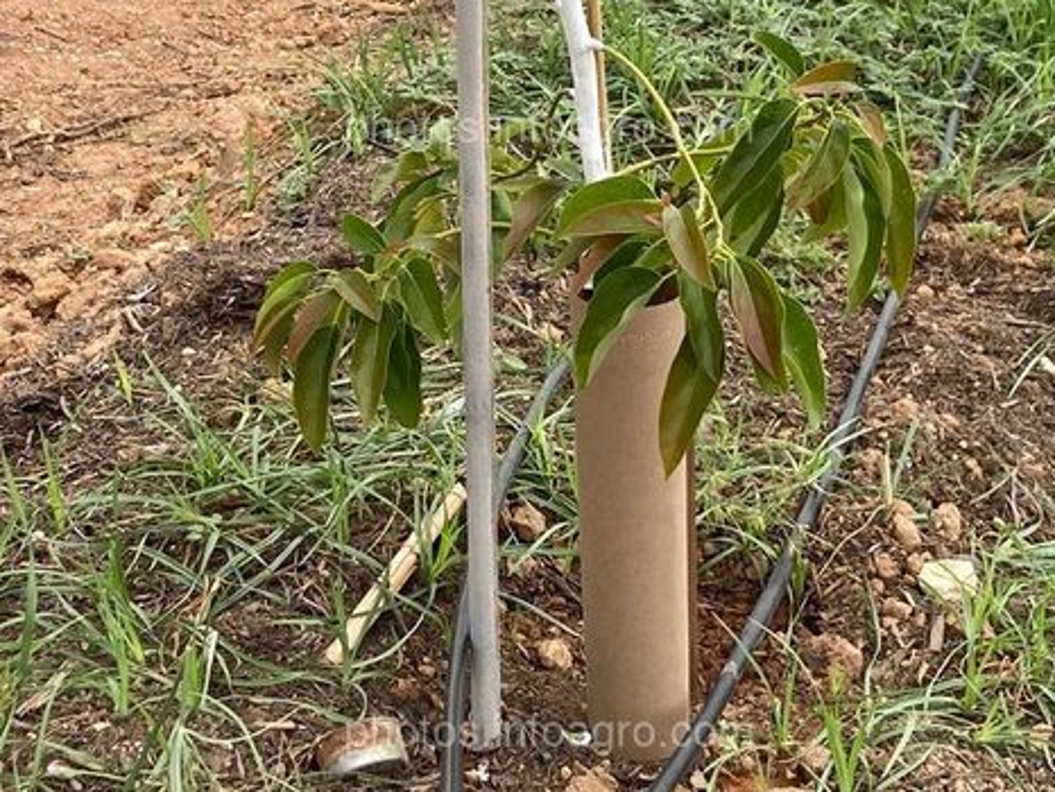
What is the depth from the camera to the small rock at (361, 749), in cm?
234.0
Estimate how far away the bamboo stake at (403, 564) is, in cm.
259.3
